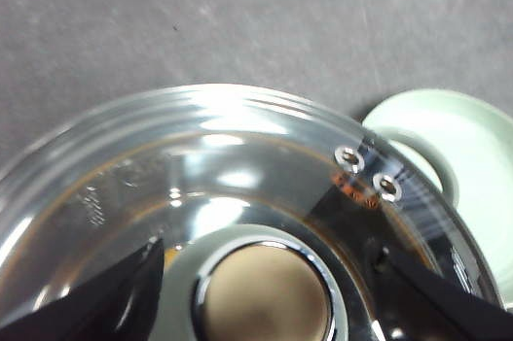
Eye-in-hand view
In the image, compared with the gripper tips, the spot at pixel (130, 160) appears higher.
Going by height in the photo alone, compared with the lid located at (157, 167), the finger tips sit lower.
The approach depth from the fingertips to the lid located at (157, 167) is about 11.0 cm.
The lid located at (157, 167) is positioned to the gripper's left.
